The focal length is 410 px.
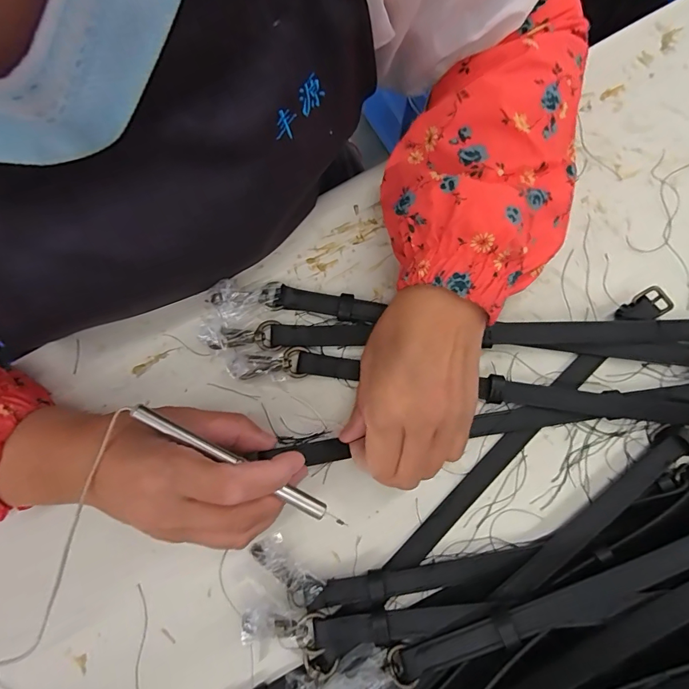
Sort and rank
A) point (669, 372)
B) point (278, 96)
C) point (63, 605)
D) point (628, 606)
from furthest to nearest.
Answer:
1. point (669, 372)
2. point (63, 605)
3. point (628, 606)
4. point (278, 96)

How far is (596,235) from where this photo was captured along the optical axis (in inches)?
12.74

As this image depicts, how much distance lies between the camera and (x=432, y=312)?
24.0 centimetres

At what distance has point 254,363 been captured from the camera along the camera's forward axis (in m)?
0.294

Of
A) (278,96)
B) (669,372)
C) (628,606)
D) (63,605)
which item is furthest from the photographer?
(669,372)

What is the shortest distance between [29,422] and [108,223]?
5.22 inches

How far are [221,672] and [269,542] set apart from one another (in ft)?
0.287

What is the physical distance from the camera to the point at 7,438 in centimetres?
24.0

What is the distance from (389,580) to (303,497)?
0.086 metres

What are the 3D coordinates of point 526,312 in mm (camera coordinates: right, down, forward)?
(139, -25, 315)

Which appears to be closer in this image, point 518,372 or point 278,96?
point 278,96

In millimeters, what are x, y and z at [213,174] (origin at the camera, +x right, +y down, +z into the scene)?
(-69, -89, 216)

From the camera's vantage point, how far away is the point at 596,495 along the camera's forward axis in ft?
0.951

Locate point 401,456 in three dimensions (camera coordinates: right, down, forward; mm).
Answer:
(34, 65, 241)

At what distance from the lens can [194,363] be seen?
1.013ft

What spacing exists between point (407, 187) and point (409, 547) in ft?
0.784

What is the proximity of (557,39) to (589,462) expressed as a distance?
10.98 inches

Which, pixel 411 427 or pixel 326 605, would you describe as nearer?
pixel 411 427

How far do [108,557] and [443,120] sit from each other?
36.2 centimetres

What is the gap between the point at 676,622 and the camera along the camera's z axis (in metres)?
0.239

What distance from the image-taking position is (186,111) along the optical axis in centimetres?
19.0

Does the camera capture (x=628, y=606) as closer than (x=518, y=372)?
Yes

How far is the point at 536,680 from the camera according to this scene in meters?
0.240
